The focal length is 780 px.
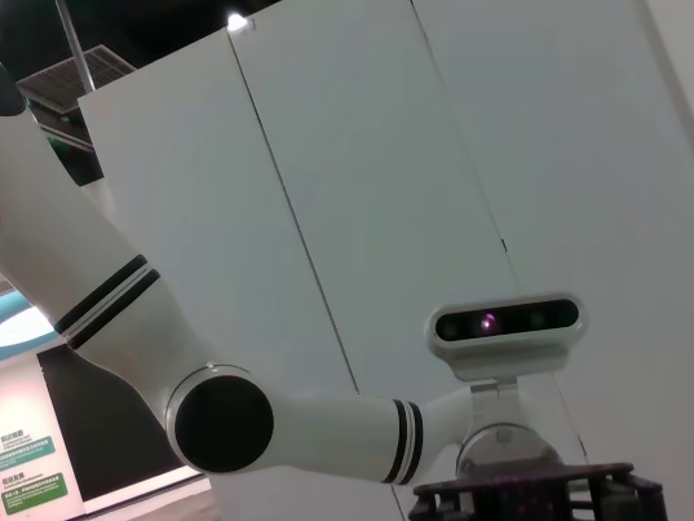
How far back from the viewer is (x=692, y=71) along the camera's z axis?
1.16 metres

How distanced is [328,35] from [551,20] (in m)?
0.39

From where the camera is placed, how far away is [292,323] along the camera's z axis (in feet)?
4.60

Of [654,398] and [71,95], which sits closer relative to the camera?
[654,398]

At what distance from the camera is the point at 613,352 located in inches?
49.00

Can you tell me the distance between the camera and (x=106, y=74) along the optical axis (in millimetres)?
4226

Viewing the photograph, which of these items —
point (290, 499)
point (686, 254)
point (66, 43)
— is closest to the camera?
point (686, 254)

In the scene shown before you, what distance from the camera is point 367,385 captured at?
4.470ft

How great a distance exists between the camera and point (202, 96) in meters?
1.48

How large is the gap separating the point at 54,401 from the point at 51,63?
1978 mm

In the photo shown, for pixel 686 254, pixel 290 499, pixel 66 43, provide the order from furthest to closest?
pixel 66 43
pixel 290 499
pixel 686 254

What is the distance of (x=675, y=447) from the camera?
3.987 feet

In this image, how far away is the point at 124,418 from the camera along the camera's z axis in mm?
4621

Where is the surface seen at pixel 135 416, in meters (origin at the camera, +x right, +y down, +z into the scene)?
(-1.221, 0.903, 4.602)

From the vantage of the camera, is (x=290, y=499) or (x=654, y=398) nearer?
(x=654, y=398)

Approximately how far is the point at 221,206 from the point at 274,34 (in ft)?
1.08

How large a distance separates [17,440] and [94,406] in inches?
20.60

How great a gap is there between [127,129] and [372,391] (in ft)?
2.26

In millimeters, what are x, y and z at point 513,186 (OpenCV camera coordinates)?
(279, -123, 1298)

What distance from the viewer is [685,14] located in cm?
111.2

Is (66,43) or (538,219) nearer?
(538,219)

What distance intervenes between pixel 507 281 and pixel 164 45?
3530 mm

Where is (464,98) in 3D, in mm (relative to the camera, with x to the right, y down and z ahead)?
(201, -277, 1330)
